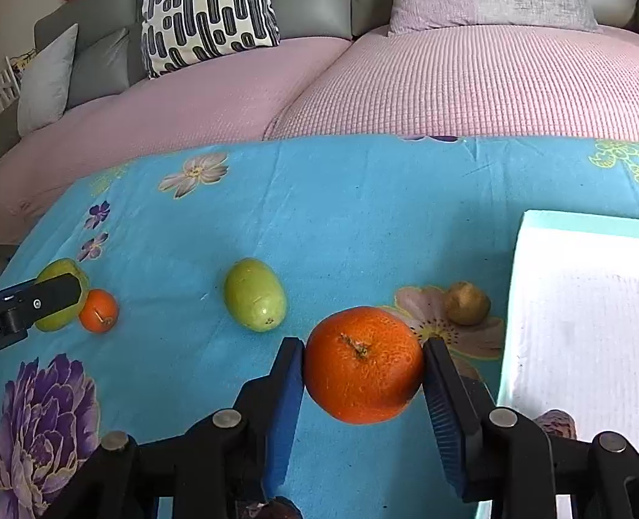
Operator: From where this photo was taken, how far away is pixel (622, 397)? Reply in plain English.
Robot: Roughly 5.3in.
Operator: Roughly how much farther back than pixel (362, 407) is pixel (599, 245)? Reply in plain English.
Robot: Around 3.2in deeper.
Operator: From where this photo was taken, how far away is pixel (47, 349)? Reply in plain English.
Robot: Estimated at 10.8in.
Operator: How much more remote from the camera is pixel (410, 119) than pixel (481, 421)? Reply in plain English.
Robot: Depth difference is 12.2in.
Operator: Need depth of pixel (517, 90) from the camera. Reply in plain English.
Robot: It's about 14.1in away.
